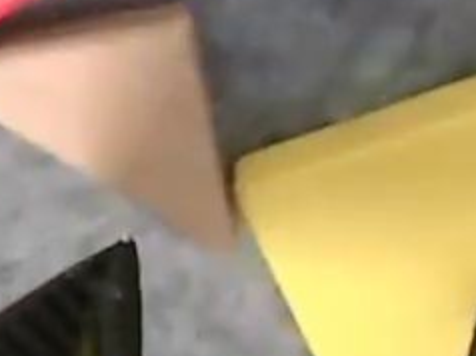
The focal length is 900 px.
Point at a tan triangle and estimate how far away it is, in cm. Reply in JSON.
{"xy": [105, 111], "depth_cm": 11.1}
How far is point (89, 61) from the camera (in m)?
0.108
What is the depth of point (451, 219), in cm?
11.7
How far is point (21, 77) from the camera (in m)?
0.109
